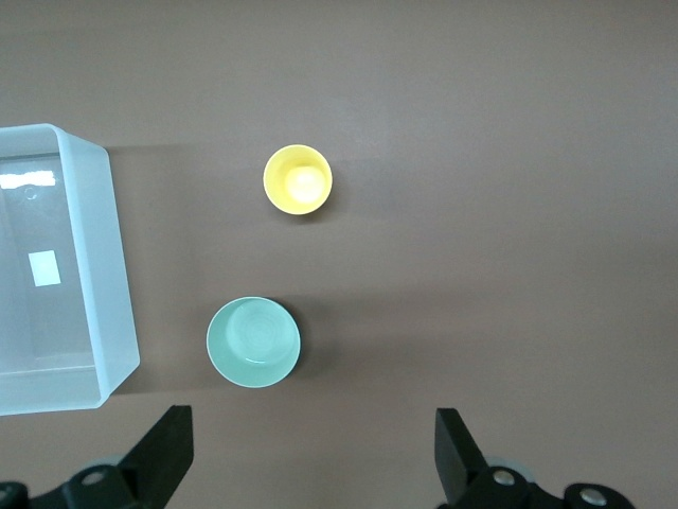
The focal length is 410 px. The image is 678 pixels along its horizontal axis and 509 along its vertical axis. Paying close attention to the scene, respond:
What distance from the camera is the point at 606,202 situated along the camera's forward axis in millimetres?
537

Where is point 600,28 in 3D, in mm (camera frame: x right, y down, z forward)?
(322, -289, 509)

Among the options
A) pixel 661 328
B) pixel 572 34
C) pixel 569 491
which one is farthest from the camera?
pixel 661 328

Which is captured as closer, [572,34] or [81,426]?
[572,34]

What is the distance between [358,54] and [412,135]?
0.400 feet

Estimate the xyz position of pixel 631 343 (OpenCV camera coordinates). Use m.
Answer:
(0.400, 0.116, 0.561)

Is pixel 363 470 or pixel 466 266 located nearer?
pixel 466 266

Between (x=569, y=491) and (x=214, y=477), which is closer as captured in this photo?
(x=569, y=491)

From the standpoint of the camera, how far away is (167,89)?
1.728 ft

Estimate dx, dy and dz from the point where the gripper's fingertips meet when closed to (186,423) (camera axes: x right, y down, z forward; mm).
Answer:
(-45, -4, -20)

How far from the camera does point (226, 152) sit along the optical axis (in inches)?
21.12

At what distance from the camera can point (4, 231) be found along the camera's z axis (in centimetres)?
55.1

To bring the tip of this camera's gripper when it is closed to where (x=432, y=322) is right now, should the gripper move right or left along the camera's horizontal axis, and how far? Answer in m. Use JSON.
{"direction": "right", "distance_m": 0.134}

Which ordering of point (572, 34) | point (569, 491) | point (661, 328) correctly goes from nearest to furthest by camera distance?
point (569, 491) → point (572, 34) → point (661, 328)

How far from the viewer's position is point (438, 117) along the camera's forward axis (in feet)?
1.727

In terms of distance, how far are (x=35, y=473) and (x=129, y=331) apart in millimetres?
275

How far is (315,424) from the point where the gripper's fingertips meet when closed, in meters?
0.454

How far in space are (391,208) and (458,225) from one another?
0.091 m

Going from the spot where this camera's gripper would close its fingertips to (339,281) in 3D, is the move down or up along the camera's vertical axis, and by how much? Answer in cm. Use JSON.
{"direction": "up", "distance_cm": 3.2}

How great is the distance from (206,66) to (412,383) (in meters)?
0.504

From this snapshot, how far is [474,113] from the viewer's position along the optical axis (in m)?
0.525

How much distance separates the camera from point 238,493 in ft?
1.966

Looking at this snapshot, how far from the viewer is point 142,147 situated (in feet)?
1.762

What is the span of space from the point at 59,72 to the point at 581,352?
2.587ft

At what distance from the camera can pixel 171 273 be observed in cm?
55.8

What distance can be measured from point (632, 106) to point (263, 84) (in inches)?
18.68

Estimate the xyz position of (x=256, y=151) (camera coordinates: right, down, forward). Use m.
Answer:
(-0.112, -0.141, 0.536)
